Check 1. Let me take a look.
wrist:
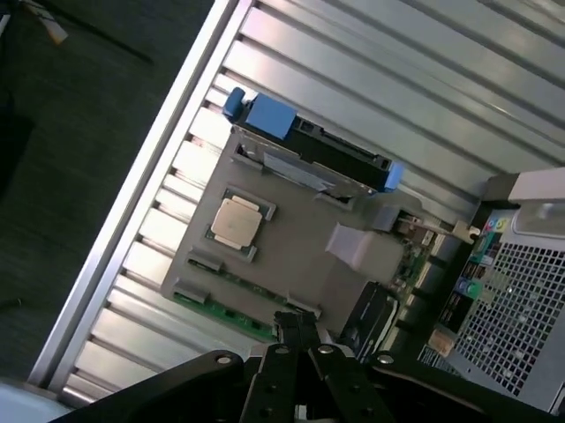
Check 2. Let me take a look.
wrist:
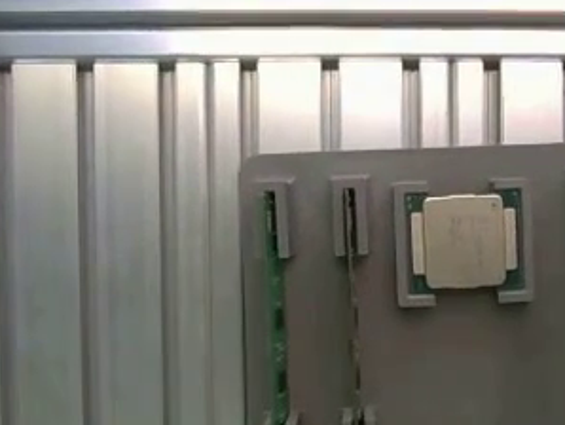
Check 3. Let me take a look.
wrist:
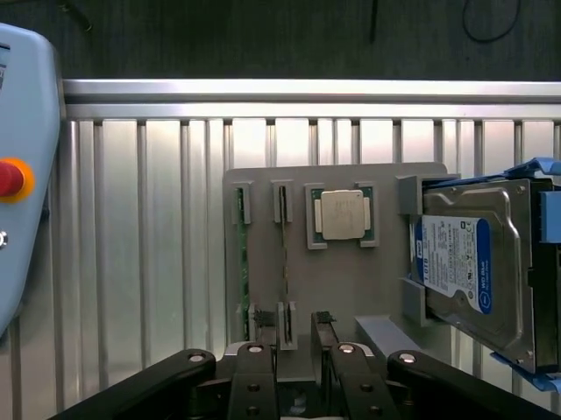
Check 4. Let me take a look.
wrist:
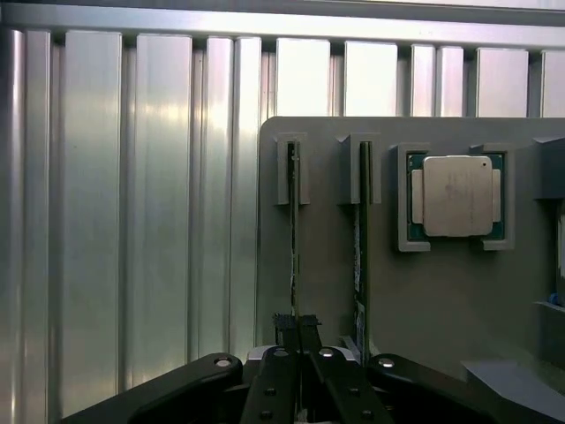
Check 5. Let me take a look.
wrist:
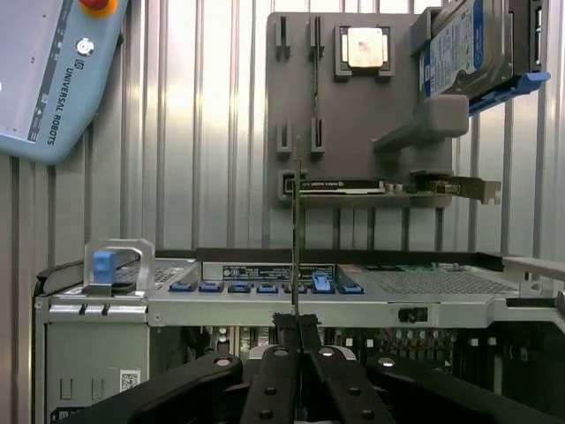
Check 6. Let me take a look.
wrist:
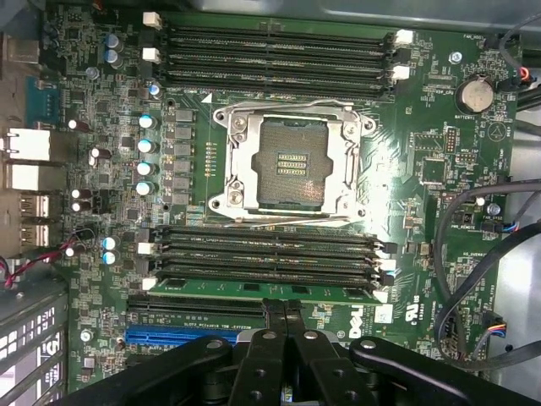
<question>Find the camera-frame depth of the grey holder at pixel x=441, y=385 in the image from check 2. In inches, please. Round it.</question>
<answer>About 14 inches.</answer>
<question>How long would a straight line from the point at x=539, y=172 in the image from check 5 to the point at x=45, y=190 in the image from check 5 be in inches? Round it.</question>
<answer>Somewhere around 22 inches.</answer>
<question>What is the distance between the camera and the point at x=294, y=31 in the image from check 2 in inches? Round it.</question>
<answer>Close to 15 inches.</answer>
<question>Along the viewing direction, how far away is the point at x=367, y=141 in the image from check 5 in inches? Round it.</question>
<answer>Approximately 15 inches.</answer>
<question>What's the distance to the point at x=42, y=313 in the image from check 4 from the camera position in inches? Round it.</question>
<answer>About 8 inches.</answer>
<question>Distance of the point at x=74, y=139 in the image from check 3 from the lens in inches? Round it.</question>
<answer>I'd estimate 12 inches.</answer>
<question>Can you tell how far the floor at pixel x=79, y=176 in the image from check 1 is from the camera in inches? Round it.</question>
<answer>Approximately 47 inches.</answer>
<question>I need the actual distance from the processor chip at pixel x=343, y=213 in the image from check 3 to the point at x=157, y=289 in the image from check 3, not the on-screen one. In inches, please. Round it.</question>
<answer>roughly 7 inches</answer>
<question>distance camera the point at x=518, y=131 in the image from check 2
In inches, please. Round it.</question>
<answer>Maybe 14 inches.</answer>
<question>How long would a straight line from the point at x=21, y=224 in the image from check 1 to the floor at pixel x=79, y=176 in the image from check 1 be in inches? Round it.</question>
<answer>Approximately 10 inches.</answer>
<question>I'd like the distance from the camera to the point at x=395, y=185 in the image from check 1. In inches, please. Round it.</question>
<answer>I'd say 8 inches.</answer>
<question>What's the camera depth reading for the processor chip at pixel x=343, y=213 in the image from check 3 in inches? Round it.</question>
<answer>Maybe 12 inches.</answer>
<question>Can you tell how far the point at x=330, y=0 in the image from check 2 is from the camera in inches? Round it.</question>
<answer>Estimated at 15 inches.</answer>
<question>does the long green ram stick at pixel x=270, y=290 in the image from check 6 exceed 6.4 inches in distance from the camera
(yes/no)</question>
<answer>Yes.</answer>
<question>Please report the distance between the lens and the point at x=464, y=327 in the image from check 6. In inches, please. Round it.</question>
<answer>The point at x=464, y=327 in the image from check 6 sits about 9 inches away.</answer>
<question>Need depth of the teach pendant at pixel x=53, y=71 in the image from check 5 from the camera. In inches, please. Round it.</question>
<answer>Roughly 14 inches.</answer>
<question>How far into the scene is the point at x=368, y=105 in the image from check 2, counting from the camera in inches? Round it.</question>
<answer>About 14 inches.</answer>
